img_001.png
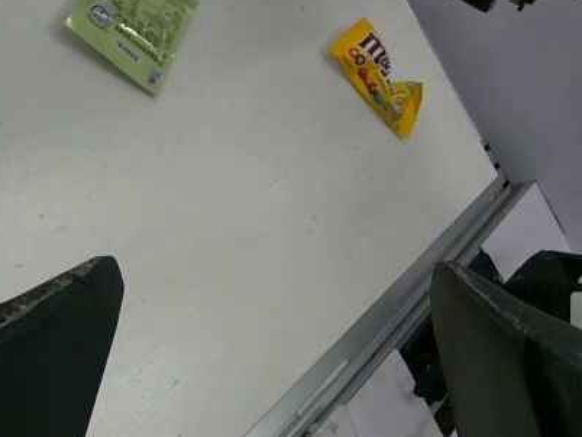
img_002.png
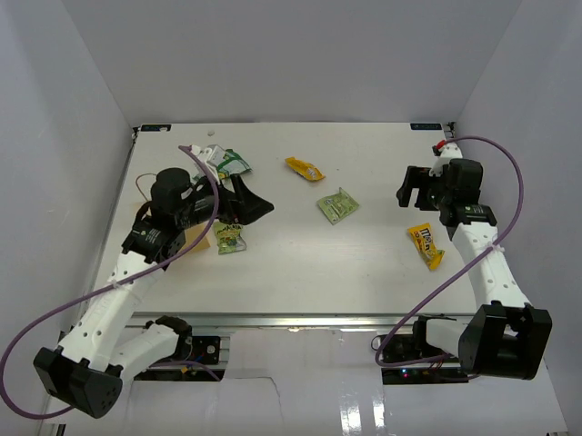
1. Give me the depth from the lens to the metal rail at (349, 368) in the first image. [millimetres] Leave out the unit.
530
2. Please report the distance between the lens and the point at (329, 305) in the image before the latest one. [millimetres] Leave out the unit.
533
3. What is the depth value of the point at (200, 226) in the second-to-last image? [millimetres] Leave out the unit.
471
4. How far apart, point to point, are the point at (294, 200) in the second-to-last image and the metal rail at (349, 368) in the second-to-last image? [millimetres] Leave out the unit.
164
